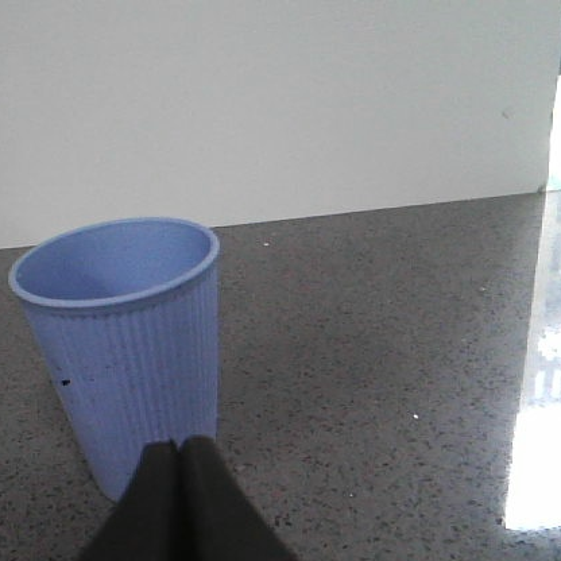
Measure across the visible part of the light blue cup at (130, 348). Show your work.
Actual size ≈ 6.9 cm
Opposite edges: (53, 382), (215, 311)
Size in the image = √((215 − 53)² + (382 − 311)²) = 177 px
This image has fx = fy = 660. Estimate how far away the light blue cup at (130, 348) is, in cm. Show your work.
Distance = focal length × actual size ÷ size in the image = 660 × 6.9 ÷ 177 = 25.7 cm
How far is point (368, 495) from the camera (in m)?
0.273
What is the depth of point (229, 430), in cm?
32.2
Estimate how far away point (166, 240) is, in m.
0.293
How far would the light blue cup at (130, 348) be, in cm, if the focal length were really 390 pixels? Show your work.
Distance = focal length × actual size ÷ size in the image = 390 × 6.9 ÷ 177 = 15.2 cm
